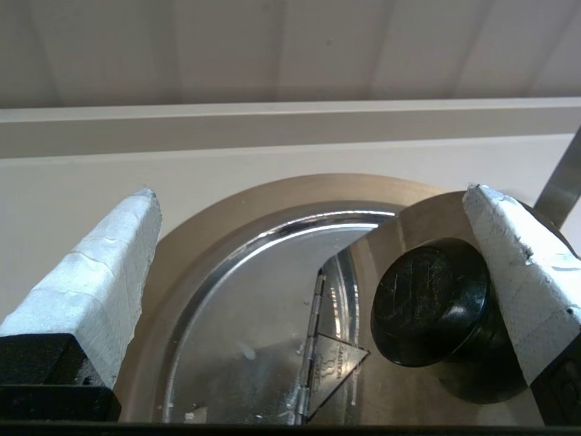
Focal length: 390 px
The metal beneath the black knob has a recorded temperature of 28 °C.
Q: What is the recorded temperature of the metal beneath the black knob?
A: It is 28 °C.
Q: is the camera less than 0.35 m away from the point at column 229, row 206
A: Yep
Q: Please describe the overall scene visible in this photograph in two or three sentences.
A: Two gripper fingers wrapped in pale, silvery-white textured material extend into view above a round, shiny metal object with a hinged section and a black knob. The metal object rests on or is set into a light-coloured surface. A plain, pale panelled surface fills the background at the top.
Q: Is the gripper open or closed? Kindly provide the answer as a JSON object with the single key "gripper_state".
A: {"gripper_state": "open"}
